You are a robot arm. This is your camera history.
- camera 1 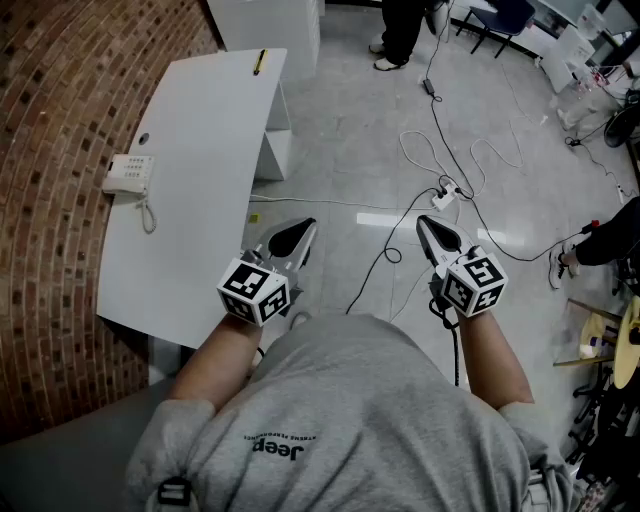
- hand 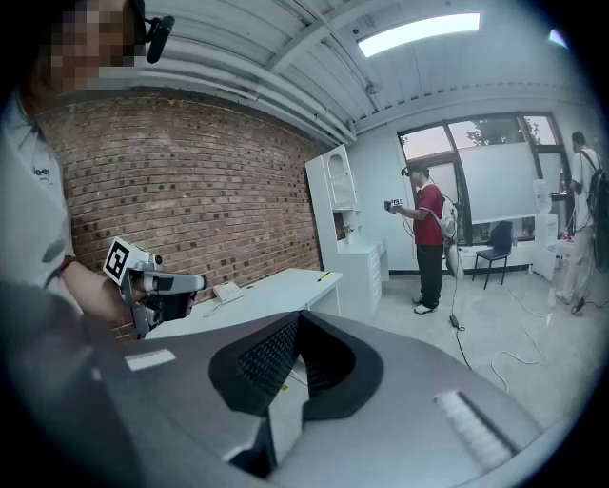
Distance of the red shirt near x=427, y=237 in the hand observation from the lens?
1109 millimeters.
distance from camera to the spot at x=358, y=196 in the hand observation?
2369 millimeters.
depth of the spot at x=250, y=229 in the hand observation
1181 millimeters.
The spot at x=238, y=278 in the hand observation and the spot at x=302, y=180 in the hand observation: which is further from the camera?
The spot at x=302, y=180 in the hand observation.
